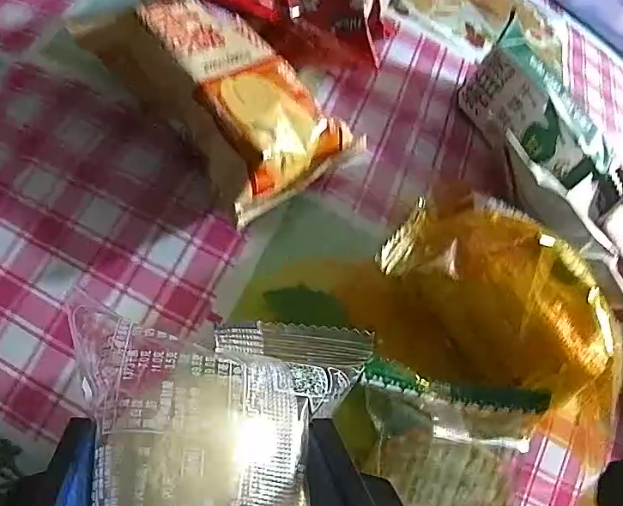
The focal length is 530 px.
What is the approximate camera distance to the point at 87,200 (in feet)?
0.56

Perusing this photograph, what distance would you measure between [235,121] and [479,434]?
12.0 centimetres

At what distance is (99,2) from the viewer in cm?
21.3

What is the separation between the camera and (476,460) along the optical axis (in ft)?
0.47

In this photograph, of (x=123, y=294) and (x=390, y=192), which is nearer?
(x=123, y=294)

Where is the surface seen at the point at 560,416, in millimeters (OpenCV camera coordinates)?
(105, 63, 192)

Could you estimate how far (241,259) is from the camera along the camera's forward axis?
0.586 feet

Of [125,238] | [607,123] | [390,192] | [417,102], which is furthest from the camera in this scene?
[607,123]

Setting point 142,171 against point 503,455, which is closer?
point 503,455

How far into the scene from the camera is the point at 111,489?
0.294 ft

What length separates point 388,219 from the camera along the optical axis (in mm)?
204

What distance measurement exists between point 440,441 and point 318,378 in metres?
0.05

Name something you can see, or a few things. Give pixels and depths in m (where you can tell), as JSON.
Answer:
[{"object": "orange cake pack", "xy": [240, 93], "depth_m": 0.163}, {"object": "clear-wrapped round pastry", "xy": [199, 480]}]

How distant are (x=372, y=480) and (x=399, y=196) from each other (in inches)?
5.41

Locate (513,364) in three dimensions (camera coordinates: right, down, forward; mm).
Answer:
(69, 35, 166)

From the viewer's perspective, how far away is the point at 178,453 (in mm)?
96

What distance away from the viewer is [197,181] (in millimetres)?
187

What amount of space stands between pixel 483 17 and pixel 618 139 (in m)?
0.11
